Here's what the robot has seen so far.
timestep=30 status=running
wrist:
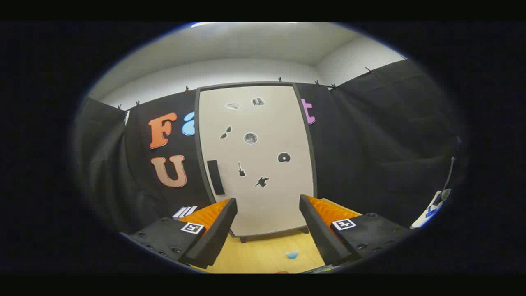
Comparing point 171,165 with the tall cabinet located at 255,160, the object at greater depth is point 171,165.
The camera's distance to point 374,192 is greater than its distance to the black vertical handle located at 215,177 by 46.7 centimeters.
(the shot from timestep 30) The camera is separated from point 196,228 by 7.2 centimeters.
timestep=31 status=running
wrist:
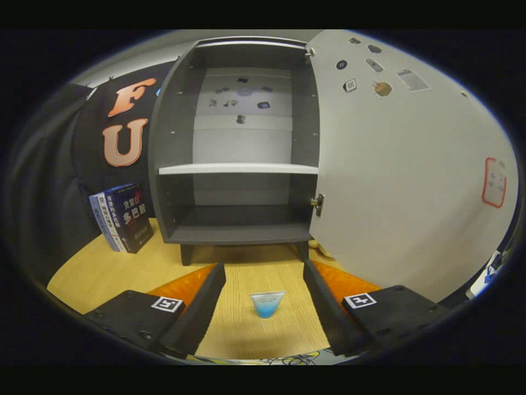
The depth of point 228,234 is 44.2 centimeters.
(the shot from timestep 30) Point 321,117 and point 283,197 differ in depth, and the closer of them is point 283,197.
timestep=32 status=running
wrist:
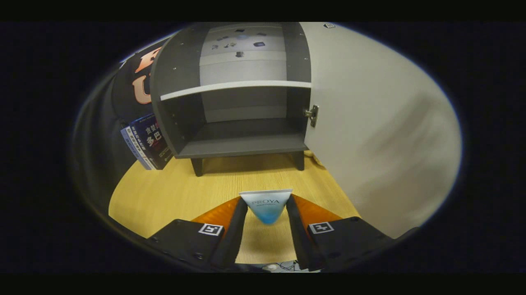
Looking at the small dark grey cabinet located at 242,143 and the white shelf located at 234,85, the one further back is the small dark grey cabinet.
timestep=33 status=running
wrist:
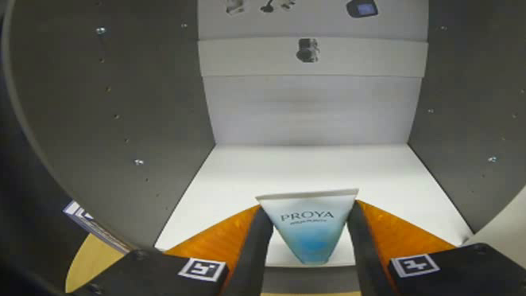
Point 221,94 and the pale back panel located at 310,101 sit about 14.8 centimeters from each other.
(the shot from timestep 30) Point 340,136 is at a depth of 112.9 centimeters.
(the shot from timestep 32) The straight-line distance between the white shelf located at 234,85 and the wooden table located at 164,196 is 40.4 centimeters.
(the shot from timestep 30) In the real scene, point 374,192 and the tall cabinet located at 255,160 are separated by 114.5 centimeters, point to point.
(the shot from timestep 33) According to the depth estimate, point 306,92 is 40.0 centimeters from the camera.
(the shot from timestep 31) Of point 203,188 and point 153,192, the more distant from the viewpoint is point 203,188.
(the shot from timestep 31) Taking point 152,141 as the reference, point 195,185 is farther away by 34.9 centimeters.
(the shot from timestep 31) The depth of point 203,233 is 43.3 centimeters.
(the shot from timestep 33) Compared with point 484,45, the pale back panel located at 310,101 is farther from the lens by 23.4 centimeters.
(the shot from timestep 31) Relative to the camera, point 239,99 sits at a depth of 59.6 centimeters.
